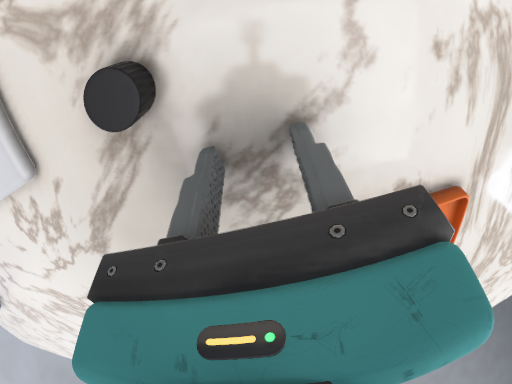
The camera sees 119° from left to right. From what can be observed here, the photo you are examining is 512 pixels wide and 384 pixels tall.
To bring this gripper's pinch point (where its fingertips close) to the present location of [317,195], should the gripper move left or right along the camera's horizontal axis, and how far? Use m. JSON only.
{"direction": "right", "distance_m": 0.023}

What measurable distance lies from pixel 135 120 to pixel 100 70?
1.31 inches

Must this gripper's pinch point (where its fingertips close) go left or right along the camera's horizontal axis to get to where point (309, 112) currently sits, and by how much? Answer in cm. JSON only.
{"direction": "right", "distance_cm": 3.2}

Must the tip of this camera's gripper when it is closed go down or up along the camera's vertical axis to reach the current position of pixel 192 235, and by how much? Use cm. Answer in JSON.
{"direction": "down", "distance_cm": 4.4}

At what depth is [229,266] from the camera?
0.060m

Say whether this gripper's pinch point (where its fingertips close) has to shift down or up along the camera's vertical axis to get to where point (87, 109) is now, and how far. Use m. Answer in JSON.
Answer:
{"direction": "up", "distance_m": 0.018}

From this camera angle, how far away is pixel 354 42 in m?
0.112

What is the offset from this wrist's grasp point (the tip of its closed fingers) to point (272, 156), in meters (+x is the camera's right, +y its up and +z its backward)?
(0.011, -0.005, -0.004)

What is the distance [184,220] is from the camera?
3.90 inches

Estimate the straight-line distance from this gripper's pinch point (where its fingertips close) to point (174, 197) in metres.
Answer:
0.070

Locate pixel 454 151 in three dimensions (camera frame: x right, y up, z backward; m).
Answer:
(0.158, 0.032, -0.151)

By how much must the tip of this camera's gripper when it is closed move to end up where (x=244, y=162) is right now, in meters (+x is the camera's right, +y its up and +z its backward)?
(-0.007, -0.008, -0.007)

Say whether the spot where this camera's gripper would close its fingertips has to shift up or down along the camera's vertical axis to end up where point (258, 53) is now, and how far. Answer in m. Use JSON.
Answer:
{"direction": "up", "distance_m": 0.047}

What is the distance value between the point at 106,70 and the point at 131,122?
0.031m

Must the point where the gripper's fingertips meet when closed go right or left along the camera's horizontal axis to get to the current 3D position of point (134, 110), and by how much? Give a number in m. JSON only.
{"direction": "left", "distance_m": 0.061}

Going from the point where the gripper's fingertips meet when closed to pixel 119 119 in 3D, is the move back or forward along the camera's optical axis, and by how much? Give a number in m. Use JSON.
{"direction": "back", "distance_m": 0.038}

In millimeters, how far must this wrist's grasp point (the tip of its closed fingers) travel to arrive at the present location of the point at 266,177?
23

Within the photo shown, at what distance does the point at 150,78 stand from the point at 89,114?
0.129 ft

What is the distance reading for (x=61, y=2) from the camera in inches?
3.33

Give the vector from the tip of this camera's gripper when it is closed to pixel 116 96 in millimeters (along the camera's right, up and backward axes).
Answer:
(-70, 21, 46)
